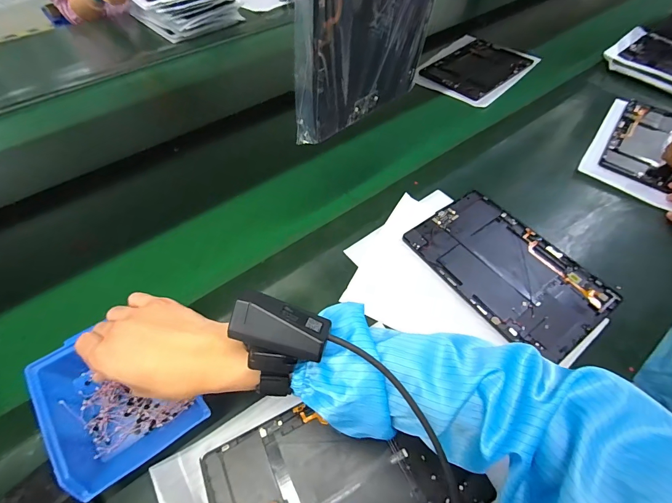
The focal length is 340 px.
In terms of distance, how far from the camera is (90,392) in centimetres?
36.9

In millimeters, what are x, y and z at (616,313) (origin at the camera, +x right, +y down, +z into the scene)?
(341, 75, 429)

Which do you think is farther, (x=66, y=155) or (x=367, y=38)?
(x=66, y=155)

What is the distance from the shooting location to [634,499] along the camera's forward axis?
0.579 ft

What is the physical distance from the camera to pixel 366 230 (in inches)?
19.81

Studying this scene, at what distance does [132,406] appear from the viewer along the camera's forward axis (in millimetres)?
359

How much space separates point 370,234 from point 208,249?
0.765 feet

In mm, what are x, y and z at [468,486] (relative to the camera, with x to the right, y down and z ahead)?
(123, 220, 326)

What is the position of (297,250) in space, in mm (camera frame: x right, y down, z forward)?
(-55, -1, 486)

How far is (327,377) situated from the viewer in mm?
254

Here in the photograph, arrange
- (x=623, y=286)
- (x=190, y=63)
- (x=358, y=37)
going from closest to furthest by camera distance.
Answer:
(x=358, y=37) → (x=623, y=286) → (x=190, y=63)

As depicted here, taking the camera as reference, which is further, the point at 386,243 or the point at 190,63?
the point at 190,63

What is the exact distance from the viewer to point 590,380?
0.23 m

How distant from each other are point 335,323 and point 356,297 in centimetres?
17.4

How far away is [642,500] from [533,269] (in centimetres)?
32.4

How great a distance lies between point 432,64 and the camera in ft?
2.65

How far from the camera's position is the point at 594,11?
1.09 metres

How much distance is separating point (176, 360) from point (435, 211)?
1.311ft

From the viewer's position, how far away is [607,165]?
0.60 meters

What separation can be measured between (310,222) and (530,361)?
34.1 centimetres

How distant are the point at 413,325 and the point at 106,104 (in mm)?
788

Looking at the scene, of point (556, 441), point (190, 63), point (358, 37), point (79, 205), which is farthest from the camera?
point (190, 63)

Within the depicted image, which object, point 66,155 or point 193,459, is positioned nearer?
point 193,459
